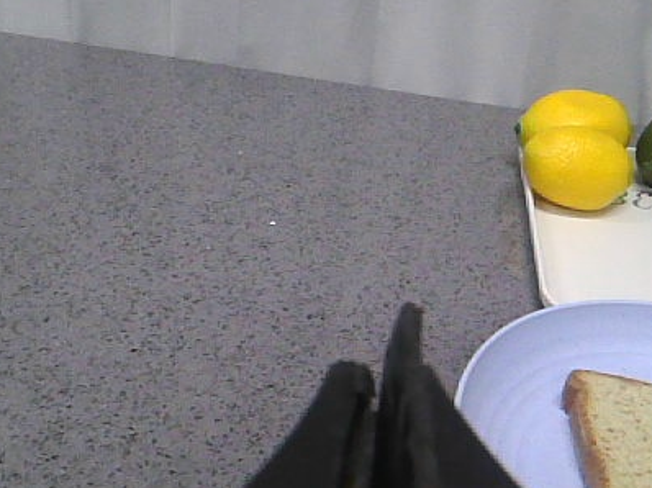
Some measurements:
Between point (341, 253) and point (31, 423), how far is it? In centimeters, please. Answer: Just about 20.0 centimeters.
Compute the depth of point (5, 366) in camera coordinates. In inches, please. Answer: I'd estimate 14.7 inches.
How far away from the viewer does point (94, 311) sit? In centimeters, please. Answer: Its depth is about 41.0 centimeters.
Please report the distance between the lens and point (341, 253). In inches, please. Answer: 18.9 inches from the camera.
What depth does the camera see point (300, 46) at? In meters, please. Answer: Depth: 0.730 meters.
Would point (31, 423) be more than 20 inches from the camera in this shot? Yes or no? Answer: No
